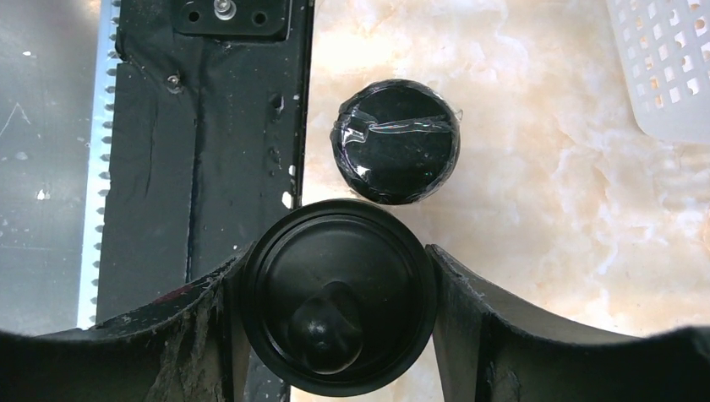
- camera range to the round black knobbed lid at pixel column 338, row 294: 0.10 m
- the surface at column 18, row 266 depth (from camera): 0.22 m
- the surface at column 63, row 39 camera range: 0.22 m
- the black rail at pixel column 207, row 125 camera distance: 0.22 m
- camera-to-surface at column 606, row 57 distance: 0.22 m
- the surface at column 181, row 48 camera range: 0.22 m
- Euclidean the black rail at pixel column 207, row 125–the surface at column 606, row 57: 0.25 m
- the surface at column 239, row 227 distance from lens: 0.22 m
